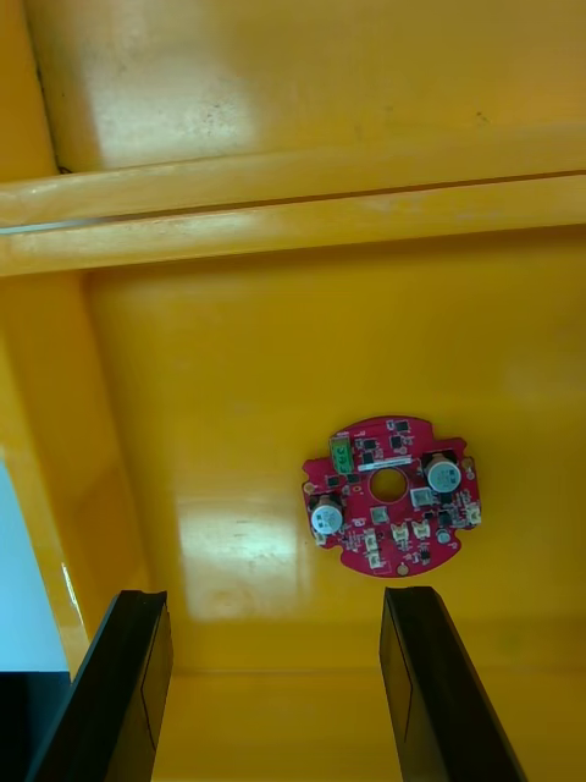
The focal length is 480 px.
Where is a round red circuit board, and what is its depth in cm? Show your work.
Pixel: (440, 486)
Opposite edges: (305, 506), (477, 487)
Size in the image = √((477 - 305)² + (506 - 487)²) = 173 px
Actual size ≈ 9.2 cm
Distance = focal length · actual size / size in the image = 480 · 9.2 / 173 = 25.5 cm
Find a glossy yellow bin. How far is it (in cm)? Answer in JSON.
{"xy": [232, 242], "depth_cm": 16.9}
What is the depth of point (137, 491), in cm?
27.9
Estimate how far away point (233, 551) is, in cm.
28.7
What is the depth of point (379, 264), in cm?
22.7
